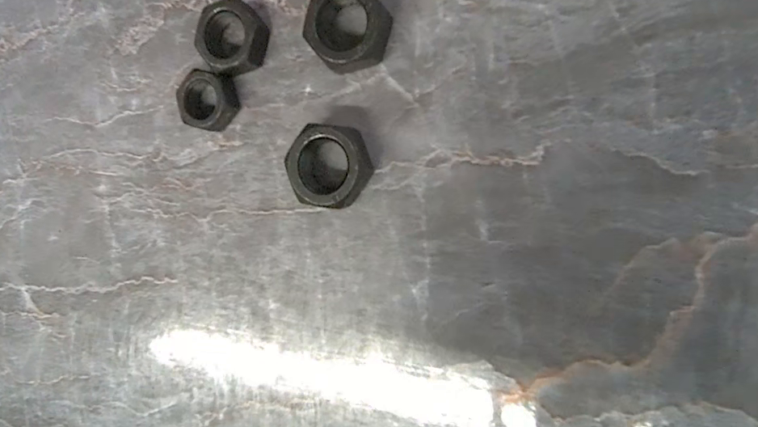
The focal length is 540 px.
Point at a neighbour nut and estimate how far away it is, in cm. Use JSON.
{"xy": [229, 31], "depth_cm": 18.2}
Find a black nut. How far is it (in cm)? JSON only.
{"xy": [326, 156], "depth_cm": 17.3}
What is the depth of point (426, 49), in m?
0.166
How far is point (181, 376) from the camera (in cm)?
19.3
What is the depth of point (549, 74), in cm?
15.6
